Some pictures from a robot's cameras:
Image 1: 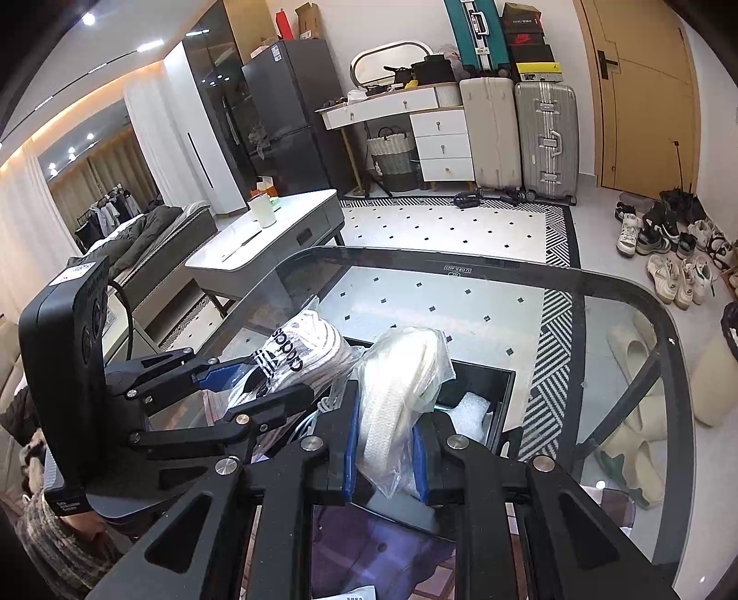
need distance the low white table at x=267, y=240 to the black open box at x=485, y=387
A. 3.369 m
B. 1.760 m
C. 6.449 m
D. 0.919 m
D
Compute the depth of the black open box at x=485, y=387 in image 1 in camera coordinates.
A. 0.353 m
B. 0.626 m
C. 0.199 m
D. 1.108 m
C
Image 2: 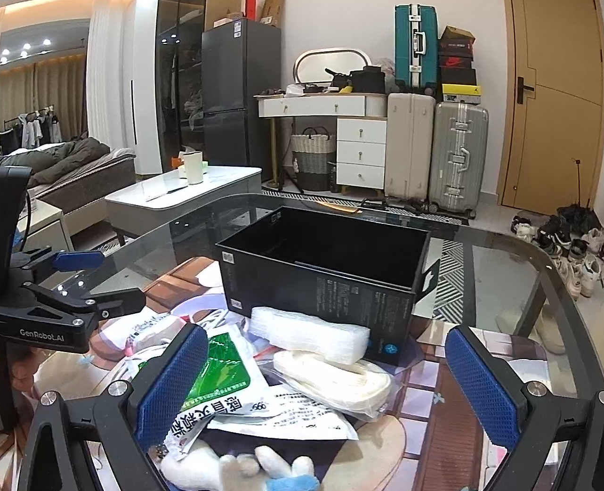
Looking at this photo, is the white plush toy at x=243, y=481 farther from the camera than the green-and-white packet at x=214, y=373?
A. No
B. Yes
A
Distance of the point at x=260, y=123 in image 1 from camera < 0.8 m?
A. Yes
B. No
B
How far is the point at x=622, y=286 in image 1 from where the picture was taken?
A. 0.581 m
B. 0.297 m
B
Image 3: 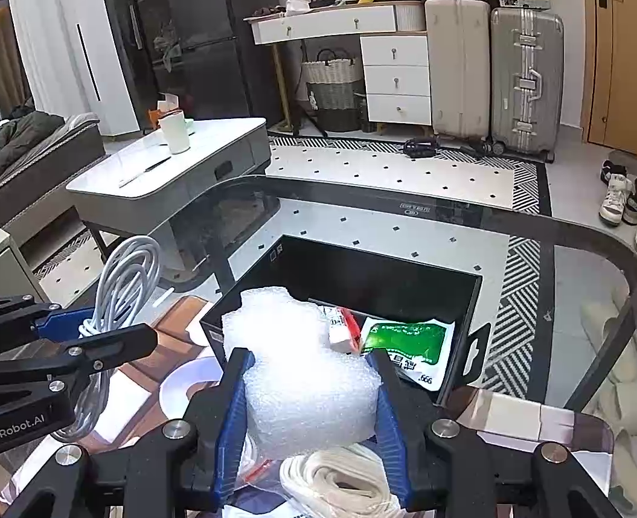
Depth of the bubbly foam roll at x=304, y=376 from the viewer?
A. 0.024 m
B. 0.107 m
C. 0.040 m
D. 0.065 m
B
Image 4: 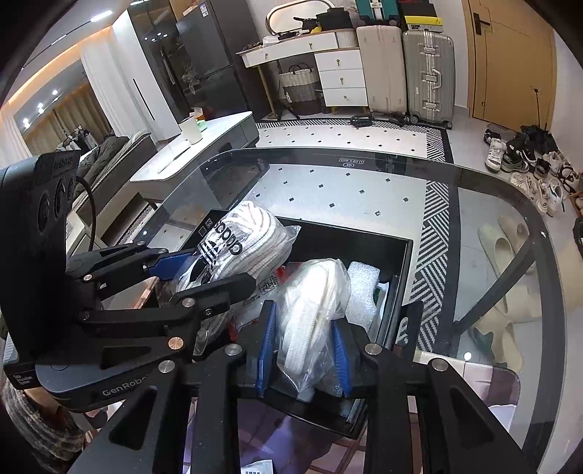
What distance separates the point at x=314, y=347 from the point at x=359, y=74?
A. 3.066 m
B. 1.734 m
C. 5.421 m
B
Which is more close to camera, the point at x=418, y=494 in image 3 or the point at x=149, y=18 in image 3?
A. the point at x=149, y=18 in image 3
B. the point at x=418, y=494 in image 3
B
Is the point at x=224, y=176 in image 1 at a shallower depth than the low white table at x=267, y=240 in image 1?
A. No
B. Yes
A
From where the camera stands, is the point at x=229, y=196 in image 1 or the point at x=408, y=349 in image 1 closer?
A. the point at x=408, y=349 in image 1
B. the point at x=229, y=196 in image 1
A
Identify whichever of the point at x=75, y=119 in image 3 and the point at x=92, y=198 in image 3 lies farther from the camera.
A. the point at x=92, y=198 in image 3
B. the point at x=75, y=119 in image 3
B
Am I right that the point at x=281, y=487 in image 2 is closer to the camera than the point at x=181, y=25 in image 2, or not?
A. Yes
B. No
A
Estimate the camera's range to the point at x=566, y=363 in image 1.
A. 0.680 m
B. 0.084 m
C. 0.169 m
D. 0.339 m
A
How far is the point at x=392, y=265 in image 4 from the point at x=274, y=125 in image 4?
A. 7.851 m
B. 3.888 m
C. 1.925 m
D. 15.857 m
C
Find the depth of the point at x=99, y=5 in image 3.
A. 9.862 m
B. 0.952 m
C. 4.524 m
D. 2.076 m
D
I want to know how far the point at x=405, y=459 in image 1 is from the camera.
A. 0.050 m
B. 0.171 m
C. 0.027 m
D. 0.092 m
D
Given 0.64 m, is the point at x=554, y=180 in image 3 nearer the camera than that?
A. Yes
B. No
B
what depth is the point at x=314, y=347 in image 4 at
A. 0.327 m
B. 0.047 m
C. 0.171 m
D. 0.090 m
D
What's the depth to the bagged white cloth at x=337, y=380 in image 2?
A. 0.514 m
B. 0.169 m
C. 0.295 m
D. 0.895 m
B
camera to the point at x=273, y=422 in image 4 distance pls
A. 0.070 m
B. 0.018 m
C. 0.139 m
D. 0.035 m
C
